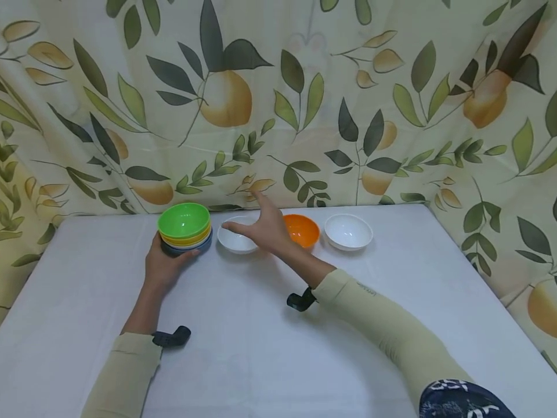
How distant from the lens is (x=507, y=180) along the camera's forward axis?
1.877ft

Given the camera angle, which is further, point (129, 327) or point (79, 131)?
point (79, 131)

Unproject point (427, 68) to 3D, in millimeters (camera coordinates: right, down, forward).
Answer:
(273, -285, 529)

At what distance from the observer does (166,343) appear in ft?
1.547

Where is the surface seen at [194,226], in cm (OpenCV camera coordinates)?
(-18.8, 4.4, 60.8)

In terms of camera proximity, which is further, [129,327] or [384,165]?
[384,165]

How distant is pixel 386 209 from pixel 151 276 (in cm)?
63.4

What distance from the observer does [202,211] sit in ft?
1.978

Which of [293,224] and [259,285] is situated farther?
[293,224]

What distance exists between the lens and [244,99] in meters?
0.525

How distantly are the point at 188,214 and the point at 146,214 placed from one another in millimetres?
193

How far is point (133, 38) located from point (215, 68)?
127 millimetres

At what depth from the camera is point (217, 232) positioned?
64.5 centimetres

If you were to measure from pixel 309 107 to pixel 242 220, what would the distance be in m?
0.330

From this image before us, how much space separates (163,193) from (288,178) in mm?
299

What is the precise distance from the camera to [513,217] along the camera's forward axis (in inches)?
23.01

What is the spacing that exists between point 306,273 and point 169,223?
323 mm

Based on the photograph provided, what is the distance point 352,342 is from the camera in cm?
52.1

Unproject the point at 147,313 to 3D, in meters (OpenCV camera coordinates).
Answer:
(-0.239, 0.212, 0.493)

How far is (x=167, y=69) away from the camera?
44.0cm

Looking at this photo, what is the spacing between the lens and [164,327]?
0.504 meters

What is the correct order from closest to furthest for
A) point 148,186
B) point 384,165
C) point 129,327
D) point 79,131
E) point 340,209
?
1. point 129,327
2. point 79,131
3. point 148,186
4. point 384,165
5. point 340,209

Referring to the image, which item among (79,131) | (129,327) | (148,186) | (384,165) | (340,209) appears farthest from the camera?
(340,209)
